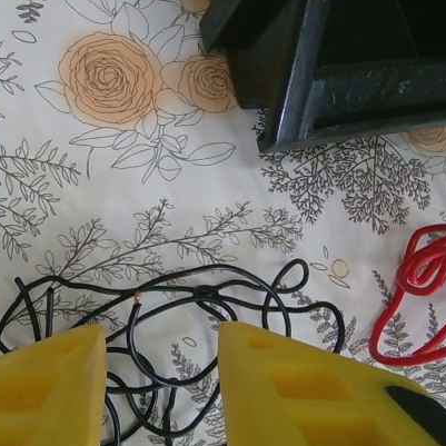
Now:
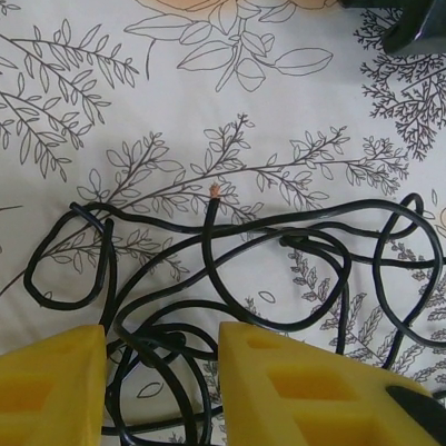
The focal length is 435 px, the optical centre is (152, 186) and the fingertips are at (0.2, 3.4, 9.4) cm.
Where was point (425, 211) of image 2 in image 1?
[318, 265]
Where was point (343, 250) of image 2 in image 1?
[245, 303]
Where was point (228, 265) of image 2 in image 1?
[156, 318]
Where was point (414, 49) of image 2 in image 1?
[278, 149]
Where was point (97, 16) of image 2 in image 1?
[48, 133]
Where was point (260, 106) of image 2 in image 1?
[178, 191]
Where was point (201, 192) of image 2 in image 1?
[133, 262]
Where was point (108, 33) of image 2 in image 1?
[57, 146]
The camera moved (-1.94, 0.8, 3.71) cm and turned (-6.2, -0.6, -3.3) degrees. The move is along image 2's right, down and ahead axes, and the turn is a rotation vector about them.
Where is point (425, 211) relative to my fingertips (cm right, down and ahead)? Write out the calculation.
Match in image 1: (318, 265)
Lens distortion: small
Without the rotation = (318, 265) rotated by (6.2, 0.6, 3.3) degrees = (317, 227)
Parallax in x = 317 - 425 = -108 px
Pixels from centre = 317 - 152 = 165 px
Depth = (focal length * move right - pixels from centre * move ahead) / parallax = (435 * (-1.94) - 165 * 3.71) / (-108) = (-843.9 - 612.15) / (-108) = -1456.05 / (-108) = 13.5 cm
Right of the camera = (x - centre x) * depth / focal length = (425 - 152) * 13.5 / 435 = 8.5 cm
Down from the camera = (y - centre y) * depth / focal length = (211 - 186) * 13.5 / 435 = 0.8 cm
Offset = (right, down, depth) - fingertips = (8.5, 0.8, 13.5) - (0.2, 3.4, 9.4) = (8.3, -2.6, 4.1) cm
Is that point where the fingertips would close? no
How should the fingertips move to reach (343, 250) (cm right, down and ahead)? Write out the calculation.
Match in image 1: (245, 303)
Lens distortion: small
Without the rotation = (245, 303) rotated by (6.2, 0.6, 3.3) degrees = (242, 259)
Parallax in x = 242 - 343 = -101 px
Pixels from centre = 242 - 152 = 90 px
Depth = (focal length * move right - pixels from centre * move ahead) / parallax = (435 * (-1.94) - 90 * 3.71) / (-101) = (-843.9 - 333.9) / (-101) = -1177.8 / (-101) = 11.7 cm
Right of the camera = (x - centre x) * depth / focal length = (343 - 152) * 11.7 / 435 = 5.1 cm
Down from the camera = (y - centre y) * depth / focal length = (250 - 186) * 11.7 / 435 = 1.7 cm
Offset = (right, down, depth) - fingertips = (5.1, 1.7, 11.7) - (0.2, 3.4, 9.4) = (4.9, -1.7, 2.3) cm
Is that point where the fingertips would close? no
